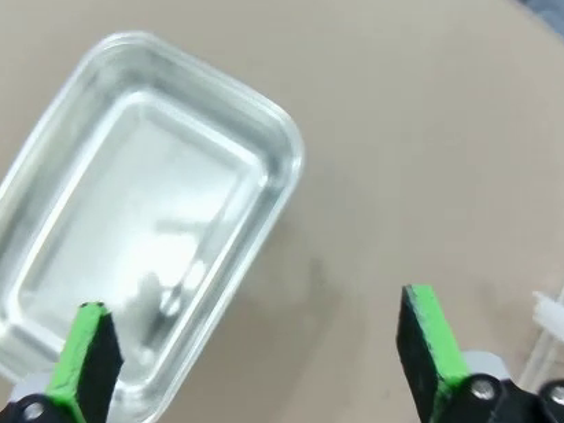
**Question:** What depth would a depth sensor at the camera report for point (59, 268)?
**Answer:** 27.6 cm.

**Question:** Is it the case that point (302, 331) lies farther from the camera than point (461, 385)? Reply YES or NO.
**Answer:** YES.

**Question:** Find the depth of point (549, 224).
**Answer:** 32.9 cm.

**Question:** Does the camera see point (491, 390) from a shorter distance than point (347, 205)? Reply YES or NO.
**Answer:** YES.

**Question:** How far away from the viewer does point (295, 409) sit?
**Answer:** 28.9 cm.

